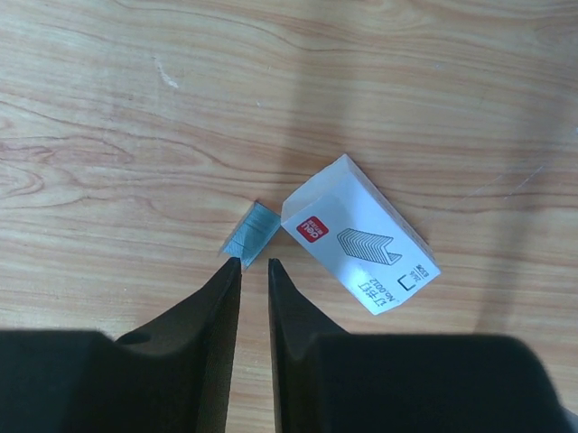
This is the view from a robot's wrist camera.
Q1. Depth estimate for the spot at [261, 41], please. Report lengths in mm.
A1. 123 mm.

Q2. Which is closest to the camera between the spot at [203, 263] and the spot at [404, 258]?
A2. The spot at [404, 258].

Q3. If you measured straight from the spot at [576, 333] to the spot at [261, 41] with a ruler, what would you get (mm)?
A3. 182 mm.

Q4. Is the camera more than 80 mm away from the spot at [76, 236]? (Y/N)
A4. Y.

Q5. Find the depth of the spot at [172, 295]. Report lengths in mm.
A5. 167 mm.

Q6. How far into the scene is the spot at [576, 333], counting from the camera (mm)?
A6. 178 mm.

